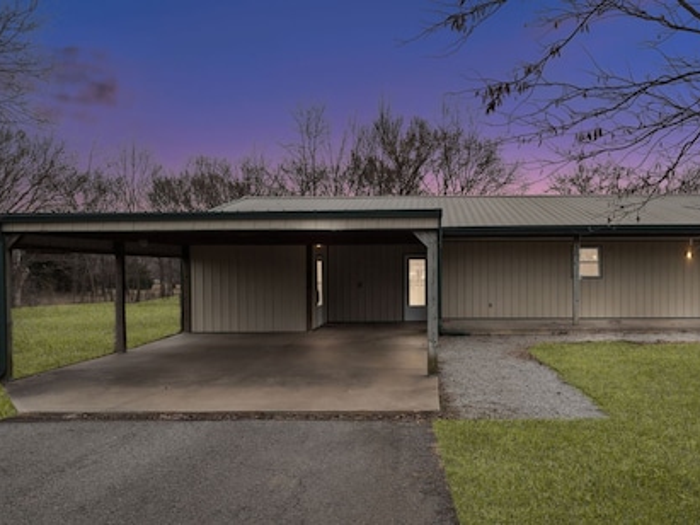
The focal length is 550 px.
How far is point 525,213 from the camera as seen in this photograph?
45.9 ft

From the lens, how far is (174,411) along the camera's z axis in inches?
248

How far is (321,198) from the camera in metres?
19.1

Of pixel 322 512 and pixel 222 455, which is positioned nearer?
pixel 322 512

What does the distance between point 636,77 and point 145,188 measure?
3055cm

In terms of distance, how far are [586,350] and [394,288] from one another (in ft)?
21.0

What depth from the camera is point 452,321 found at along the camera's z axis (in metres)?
13.3

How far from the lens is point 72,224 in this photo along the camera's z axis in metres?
7.96

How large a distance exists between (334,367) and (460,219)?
6.22 meters

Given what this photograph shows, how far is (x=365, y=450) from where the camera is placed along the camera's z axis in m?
4.72

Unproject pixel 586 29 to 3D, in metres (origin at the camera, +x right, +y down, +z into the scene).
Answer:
(1.30, -1.28, 2.87)

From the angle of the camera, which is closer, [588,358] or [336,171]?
[588,358]

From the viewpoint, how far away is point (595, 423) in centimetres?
503

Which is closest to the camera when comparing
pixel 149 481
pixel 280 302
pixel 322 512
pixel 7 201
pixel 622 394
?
pixel 322 512

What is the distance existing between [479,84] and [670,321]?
12198 mm

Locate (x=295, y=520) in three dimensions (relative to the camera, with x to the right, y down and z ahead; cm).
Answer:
(-33, 160, 349)

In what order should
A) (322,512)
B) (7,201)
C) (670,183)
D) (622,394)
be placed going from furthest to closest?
(7,201), (622,394), (322,512), (670,183)

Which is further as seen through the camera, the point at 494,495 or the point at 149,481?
the point at 149,481

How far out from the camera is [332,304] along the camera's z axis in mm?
15153

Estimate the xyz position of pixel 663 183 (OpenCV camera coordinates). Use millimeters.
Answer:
(1734, -440, 2851)

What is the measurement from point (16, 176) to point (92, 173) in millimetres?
3326

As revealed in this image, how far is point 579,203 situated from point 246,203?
9959 millimetres

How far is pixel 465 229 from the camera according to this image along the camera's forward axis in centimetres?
1218
